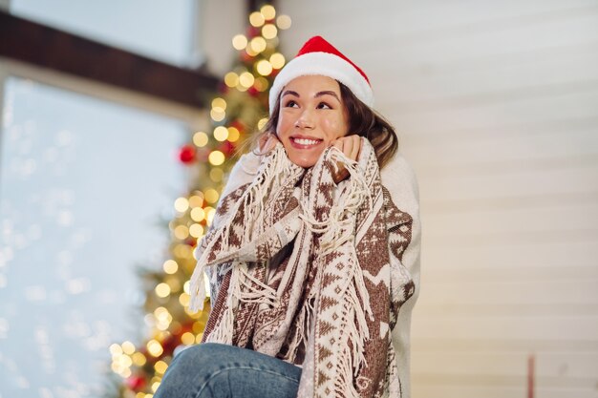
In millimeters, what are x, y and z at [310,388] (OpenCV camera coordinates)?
(22, 346, 1348)

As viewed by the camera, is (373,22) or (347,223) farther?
(373,22)

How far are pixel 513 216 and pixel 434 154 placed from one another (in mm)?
503

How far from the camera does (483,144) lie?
342 centimetres

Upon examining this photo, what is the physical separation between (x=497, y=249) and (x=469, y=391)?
66 cm

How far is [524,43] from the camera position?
11.0 feet

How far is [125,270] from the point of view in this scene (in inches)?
145

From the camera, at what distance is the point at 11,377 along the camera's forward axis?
3.15 meters

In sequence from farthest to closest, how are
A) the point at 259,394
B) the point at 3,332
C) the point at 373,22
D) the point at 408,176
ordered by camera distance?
1. the point at 373,22
2. the point at 3,332
3. the point at 408,176
4. the point at 259,394

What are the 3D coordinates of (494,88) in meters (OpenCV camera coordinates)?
(0.91, -0.51, 3.43)

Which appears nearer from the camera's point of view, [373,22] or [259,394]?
[259,394]

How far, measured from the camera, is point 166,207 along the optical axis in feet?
12.4

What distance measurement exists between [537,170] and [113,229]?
2.03 metres

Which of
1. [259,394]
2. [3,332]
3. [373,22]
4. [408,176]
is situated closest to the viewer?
[259,394]

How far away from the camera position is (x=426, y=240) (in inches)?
139

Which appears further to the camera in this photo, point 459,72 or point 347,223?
point 459,72

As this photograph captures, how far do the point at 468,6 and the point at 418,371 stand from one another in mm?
1767

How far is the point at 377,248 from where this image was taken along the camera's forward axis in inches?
59.8

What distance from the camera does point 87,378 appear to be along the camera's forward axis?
348 cm

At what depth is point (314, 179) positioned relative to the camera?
162cm

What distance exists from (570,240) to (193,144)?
1828mm

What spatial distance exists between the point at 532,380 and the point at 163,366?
158 cm

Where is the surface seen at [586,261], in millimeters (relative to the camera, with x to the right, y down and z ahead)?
(1215, 263, 3131)
